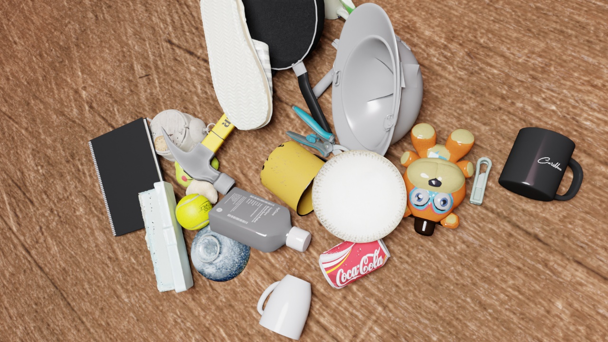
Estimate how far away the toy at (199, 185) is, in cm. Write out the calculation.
Endpoints: (214, 157), (214, 203)
True size ≈ 9.0 cm
Size in pixels = 203 − 157 = 46 px
Focal length ≈ 440 px
Depth = focal length × true size / size in pixels = 440 × 9.0 / 46 = 86.1 cm
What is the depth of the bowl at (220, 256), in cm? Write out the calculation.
Endpoints: (192, 242), (243, 269)
True size ≈ 10.6 cm
Size in pixels = √((243 − 192)² + (269 − 242)²) = 58 px
Depth = focal length × true size / size in pixels = 440 × 10.6 / 58 = 80.4 cm
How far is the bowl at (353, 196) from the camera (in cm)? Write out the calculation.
Endpoints: (311, 196), (407, 196)
True size ≈ 15.2 cm
Size in pixels = 407 − 311 = 96 px
Depth = focal length × true size / size in pixels = 440 × 15.2 / 96 = 69.7 cm
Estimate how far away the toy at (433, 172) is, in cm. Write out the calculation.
Endpoints: (429, 123), (426, 235)
True size ≈ 17.8 cm
Size in pixels = √((429 − 426)² + (235 − 123)²) = 112 px
Depth = focal length × true size / size in pixels = 440 × 17.8 / 112 = 69.9 cm
